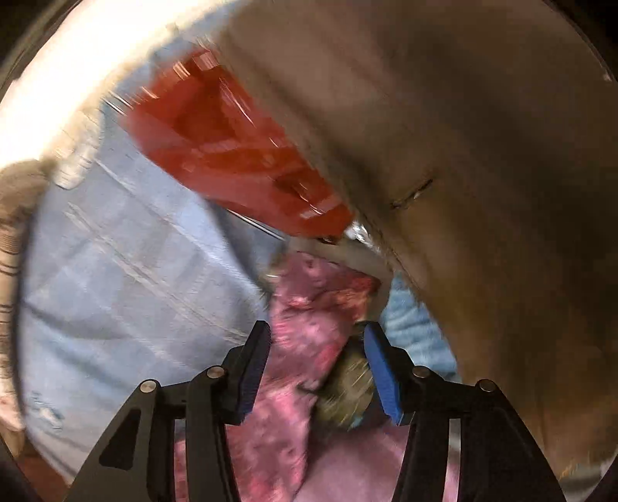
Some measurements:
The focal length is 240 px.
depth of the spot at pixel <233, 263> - 25.9 centimeters
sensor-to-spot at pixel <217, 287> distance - 25.8 centimeters
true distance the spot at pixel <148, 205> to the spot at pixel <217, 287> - 12.6 centimeters
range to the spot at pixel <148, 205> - 21.5 centimeters
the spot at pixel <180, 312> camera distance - 24.7 centimeters
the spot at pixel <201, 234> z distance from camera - 24.2 centimeters
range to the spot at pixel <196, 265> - 24.6 centimeters
